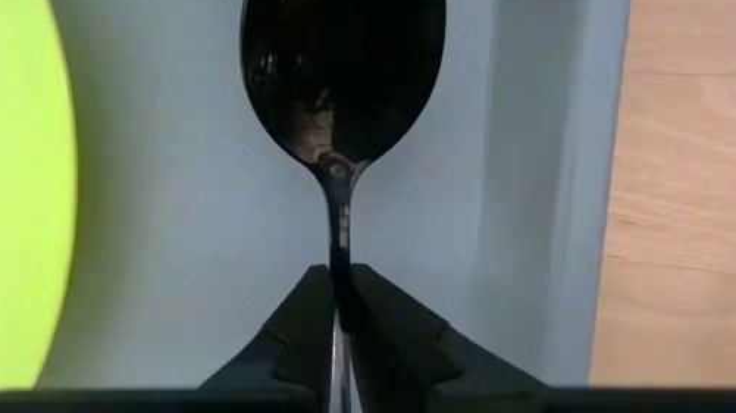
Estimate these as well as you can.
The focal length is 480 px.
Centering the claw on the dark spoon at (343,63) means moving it 0.1 centimetres left and 4.9 centimetres up.
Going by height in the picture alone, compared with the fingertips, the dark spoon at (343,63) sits higher.
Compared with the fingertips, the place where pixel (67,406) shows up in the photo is lower.
